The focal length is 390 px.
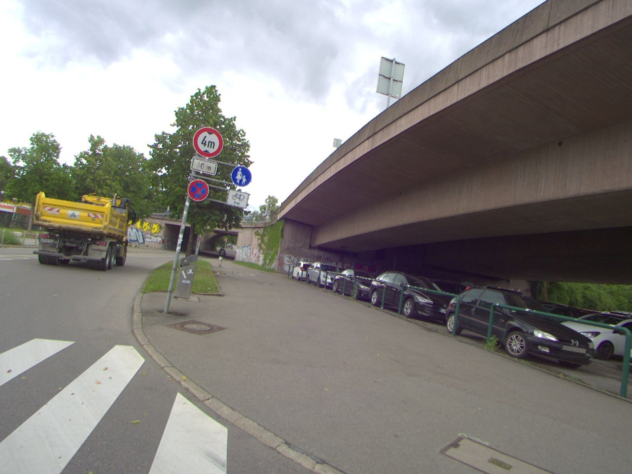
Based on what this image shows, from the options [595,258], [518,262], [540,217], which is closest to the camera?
[540,217]

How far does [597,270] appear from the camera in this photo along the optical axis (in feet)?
89.0

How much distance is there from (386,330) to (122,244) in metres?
16.1

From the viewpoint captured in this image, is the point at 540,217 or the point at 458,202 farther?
the point at 458,202

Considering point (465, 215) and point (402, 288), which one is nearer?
point (402, 288)

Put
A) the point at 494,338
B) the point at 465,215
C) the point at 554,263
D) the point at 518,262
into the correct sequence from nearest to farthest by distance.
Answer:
the point at 494,338, the point at 465,215, the point at 554,263, the point at 518,262

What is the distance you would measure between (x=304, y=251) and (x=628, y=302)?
201 ft

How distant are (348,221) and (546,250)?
13635 mm

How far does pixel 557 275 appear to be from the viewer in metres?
33.1

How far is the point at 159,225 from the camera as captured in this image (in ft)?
221

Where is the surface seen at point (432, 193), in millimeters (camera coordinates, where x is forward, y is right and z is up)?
(19896, 5836, 2079)

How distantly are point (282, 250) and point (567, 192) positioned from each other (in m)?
30.3

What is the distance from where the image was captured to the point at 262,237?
52144mm

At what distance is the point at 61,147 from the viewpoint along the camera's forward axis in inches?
1509

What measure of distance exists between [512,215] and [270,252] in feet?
113

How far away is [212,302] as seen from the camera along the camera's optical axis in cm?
988

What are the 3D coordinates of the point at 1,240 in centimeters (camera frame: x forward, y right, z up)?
(2307, -1917, -21)

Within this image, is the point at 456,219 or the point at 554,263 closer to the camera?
the point at 456,219

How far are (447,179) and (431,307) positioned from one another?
27.8ft

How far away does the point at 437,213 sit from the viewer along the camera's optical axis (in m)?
19.1

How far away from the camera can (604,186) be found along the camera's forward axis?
12.0 metres

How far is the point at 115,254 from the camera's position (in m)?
17.9

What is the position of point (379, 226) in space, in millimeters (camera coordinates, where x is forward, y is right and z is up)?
(25082, 4070, 632)
